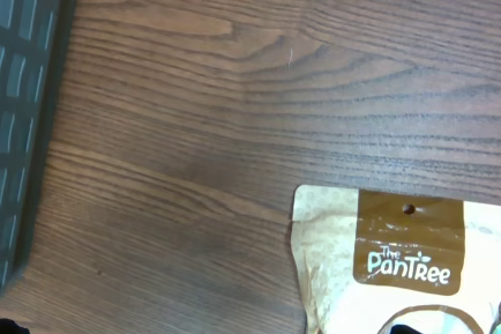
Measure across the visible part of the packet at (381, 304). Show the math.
Real size: about 13.2 cm
Edges: (302, 300), (498, 312)
Apparent size = sqrt((498 - 302)^2 + (312 - 300)^2) = 196 px
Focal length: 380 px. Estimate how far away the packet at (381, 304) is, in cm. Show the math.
Distance = focal length * real size / apparent size = 380 * 13.2 / 196 = 25.6 cm
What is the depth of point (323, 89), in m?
0.27
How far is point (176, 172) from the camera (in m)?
0.30
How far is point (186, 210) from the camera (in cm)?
29.9
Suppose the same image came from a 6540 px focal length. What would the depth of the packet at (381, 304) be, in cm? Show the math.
Distance = focal length * real size / apparent size = 6540 * 13.2 / 196 = 440.4 cm
